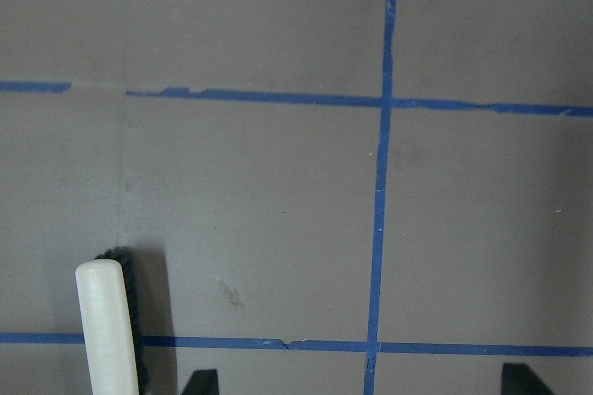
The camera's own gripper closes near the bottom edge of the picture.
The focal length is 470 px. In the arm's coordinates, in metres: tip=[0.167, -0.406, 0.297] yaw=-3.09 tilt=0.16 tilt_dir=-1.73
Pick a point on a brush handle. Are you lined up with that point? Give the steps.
Brush handle: at (98, 277)
Where the gripper would land: (326, 281)
Offset right in the image ~ -0.194 m
Offset up in the image ~ 0.015 m
Image right, in the arm's axes = (cos(yaw), sin(yaw)) = (cos(-3.09), sin(-3.09)) = (-0.999, -0.052)
Image up, in the arm's axes = (-sin(yaw), cos(yaw)) = (0.052, -0.999)
Move = offset right * image right + offset up * image up = -0.194 * (-0.999, -0.052) + 0.015 * (0.052, -0.999) = (0.195, -0.005) m
New position = tip + move = (0.167, -0.406) + (0.195, -0.005) = (0.362, -0.411) m
Distance to move = sqrt(0.195**2 + (-0.005)**2) = 0.195 m
Lined up (within 0.02 m)? 0.195 >= 0.02, so no
